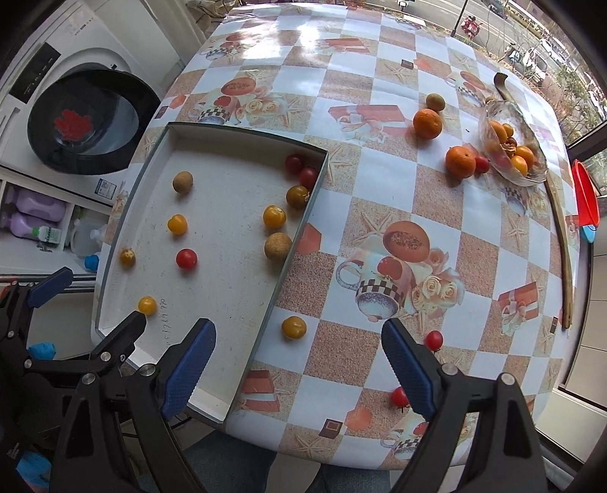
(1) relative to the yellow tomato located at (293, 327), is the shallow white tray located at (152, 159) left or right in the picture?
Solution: left
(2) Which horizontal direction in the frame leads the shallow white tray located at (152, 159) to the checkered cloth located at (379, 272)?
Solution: right
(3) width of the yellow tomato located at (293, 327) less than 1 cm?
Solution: no
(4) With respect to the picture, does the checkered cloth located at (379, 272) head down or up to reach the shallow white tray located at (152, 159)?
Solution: up
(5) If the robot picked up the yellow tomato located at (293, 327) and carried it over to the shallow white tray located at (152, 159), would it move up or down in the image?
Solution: up
